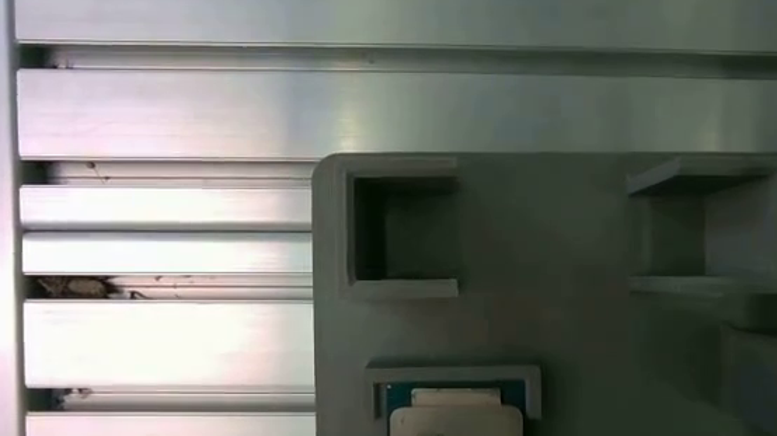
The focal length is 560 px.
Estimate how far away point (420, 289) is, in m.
0.151
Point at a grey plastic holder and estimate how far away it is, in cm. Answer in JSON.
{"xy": [711, 218], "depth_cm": 18.4}
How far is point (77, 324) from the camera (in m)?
0.193
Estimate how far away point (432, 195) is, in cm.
18.7
